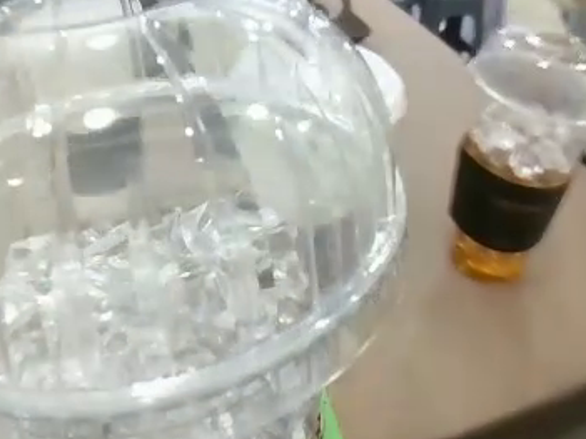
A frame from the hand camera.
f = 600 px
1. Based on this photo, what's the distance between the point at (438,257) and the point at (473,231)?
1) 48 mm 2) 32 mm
1
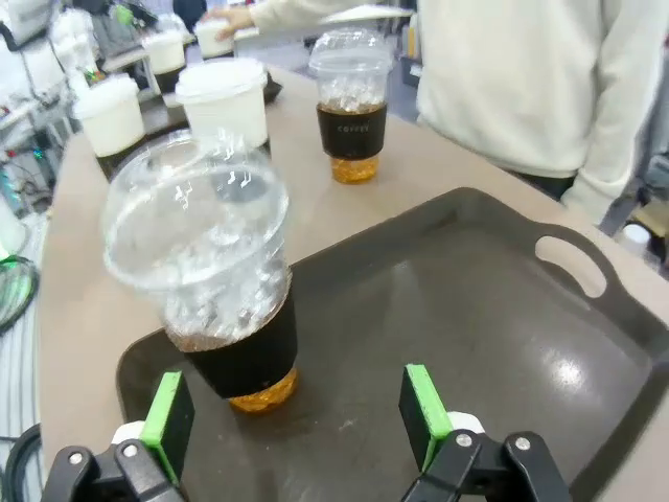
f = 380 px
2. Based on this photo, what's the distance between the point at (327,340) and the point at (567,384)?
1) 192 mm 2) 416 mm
1
